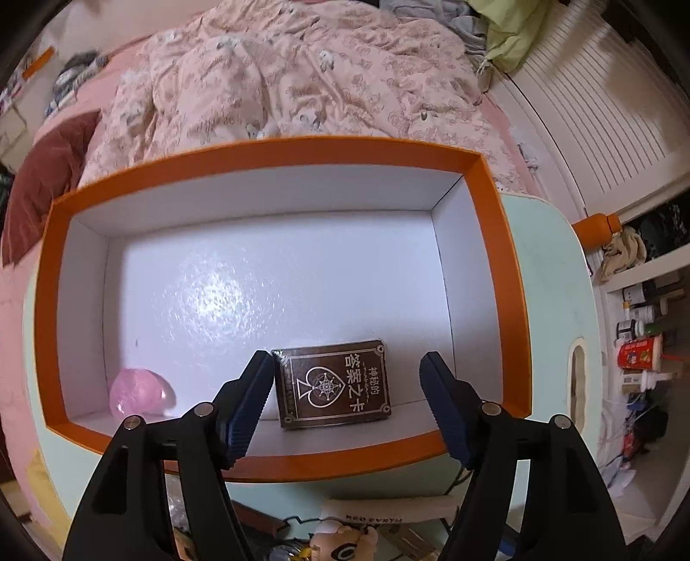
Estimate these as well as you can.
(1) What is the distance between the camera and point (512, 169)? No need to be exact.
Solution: 0.40m.
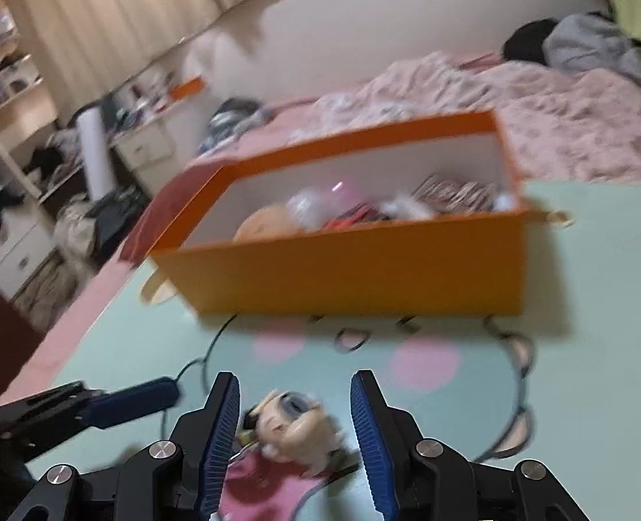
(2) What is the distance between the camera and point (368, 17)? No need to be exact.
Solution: 1.18m.
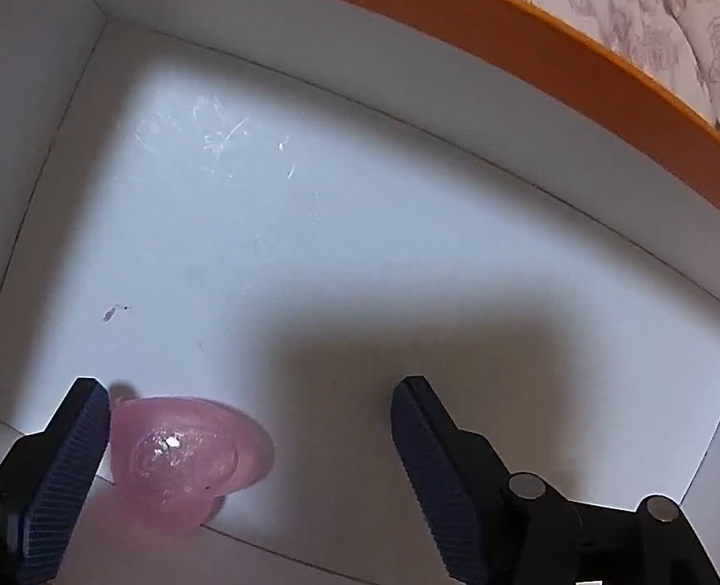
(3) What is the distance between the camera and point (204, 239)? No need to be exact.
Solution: 0.12m.
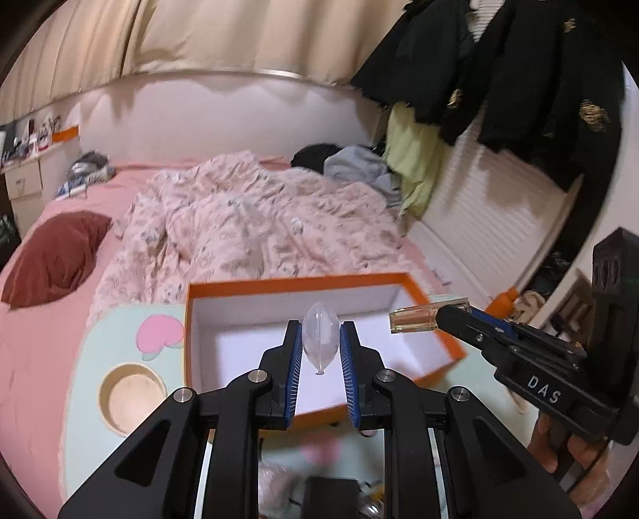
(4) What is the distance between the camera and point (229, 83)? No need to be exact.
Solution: 0.95m.
